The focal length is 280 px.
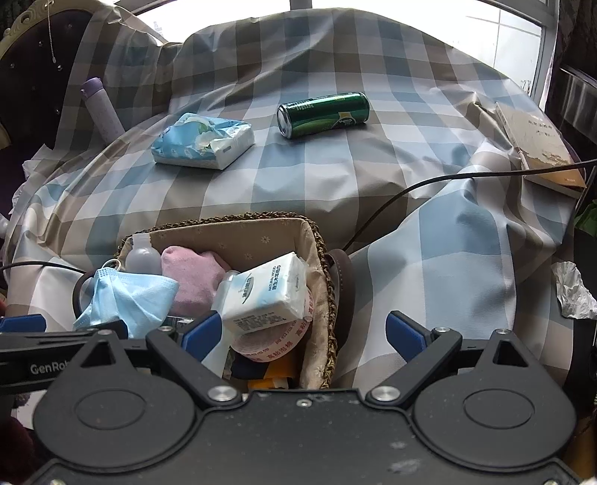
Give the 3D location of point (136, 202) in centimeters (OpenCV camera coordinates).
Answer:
(-23.6, -6.3, 33.8)

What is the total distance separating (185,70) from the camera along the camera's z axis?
570 millimetres

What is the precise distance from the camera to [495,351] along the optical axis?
0.242 feet

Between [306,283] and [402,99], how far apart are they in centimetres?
48.3

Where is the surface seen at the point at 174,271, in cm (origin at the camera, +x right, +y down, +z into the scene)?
(-13.1, 2.5, 26.1)

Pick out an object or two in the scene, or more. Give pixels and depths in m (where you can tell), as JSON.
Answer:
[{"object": "lilac flask", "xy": [102, 110], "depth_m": 0.481}, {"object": "book", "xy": [537, 147]}, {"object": "woven basket", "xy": [238, 220], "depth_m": 0.283}, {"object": "pink cloth", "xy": [194, 272], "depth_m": 0.265}, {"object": "green can", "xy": [322, 115], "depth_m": 0.379}, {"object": "blue tissue pack", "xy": [203, 141], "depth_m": 0.343}]

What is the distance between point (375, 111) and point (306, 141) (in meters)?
0.17

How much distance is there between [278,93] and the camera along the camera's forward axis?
1.808 feet

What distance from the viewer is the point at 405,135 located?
38.7 centimetres

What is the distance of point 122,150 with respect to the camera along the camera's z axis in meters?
0.47

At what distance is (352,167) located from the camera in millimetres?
337

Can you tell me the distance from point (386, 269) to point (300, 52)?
575 millimetres

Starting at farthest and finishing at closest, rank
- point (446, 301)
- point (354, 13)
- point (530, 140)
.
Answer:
point (354, 13) > point (530, 140) > point (446, 301)

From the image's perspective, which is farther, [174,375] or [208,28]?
[208,28]

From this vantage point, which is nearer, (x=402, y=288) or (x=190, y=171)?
(x=402, y=288)

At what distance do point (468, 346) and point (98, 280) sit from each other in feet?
0.89

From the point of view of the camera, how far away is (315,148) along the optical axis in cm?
37.2

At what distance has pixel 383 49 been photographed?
21.41 inches
